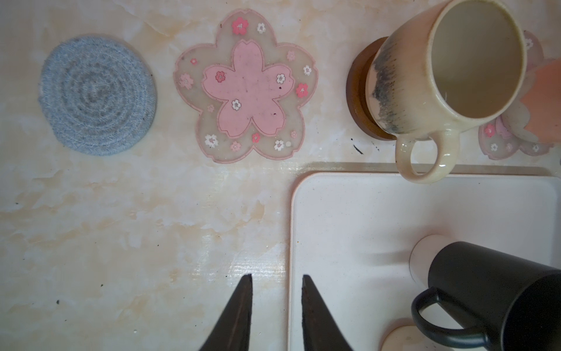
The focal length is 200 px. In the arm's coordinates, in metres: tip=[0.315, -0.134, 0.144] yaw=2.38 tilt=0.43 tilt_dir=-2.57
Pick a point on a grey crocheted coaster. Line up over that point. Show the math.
Grey crocheted coaster: pixel (97, 94)
Going straight down, the gripper lands at: (261, 213)
Error right in the picture ≈ -0.162 m
Error up in the picture ≈ 0.118 m
Picture right, in the arm's axes = (cos(yaw), sin(yaw)) = (cos(2.38), sin(2.38)) = (-0.724, 0.690)
Picture up, in the arm's axes = (-sin(yaw), cos(yaw)) = (-0.690, -0.724)
Move = error right × picture right + error up × picture up = -0.162 × (-0.724, 0.690) + 0.118 × (-0.690, -0.724) = (0.036, -0.197) m
Goal = tip + move = (0.315, -0.134) + (0.036, -0.197) = (0.351, -0.331) m
Distance to move = √(0.036² + (-0.197)²) = 0.200 m
Lined up to begin with (within 0.02 m)? 0.200 ≥ 0.02, so no
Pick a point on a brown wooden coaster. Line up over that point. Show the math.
Brown wooden coaster: pixel (360, 100)
Going straight down, the gripper lands at: (261, 213)
Error right in the picture ≈ 0.110 m
Error up in the picture ≈ 0.120 m
Picture right, in the arm's axes = (cos(yaw), sin(yaw)) = (cos(2.38), sin(2.38)) = (-0.724, 0.690)
Picture up, in the arm's axes = (-sin(yaw), cos(yaw)) = (-0.690, -0.724)
Move = error right × picture right + error up × picture up = 0.110 × (-0.724, 0.690) + 0.120 × (-0.690, -0.724) = (-0.162, -0.011) m
Goal = tip + move = (0.315, -0.134) + (-0.162, -0.011) = (0.153, -0.145) m
Distance to move = √((-0.162)² + (-0.011)²) = 0.162 m
Lined up to begin with (within 0.02 m)? 0.162 ≥ 0.02, so no
